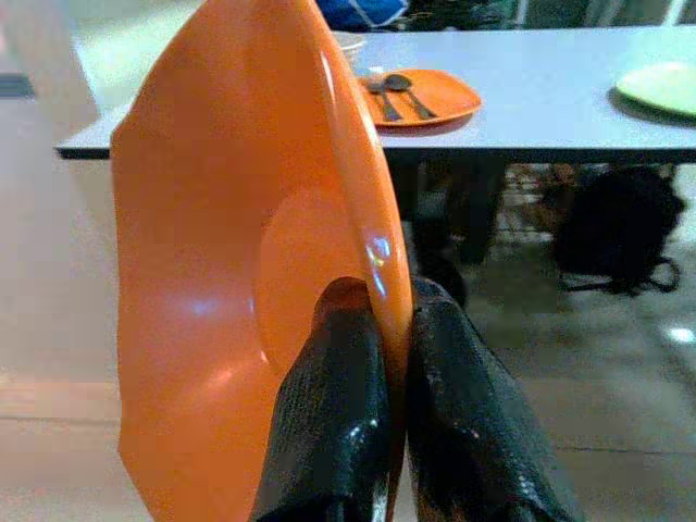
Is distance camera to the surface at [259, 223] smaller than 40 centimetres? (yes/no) yes
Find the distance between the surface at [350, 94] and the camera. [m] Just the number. 0.077
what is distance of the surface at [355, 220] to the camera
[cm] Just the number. 7.3
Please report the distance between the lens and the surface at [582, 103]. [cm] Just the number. 58.1
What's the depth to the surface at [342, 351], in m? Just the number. 0.063
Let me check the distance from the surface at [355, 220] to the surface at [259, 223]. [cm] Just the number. 11.2
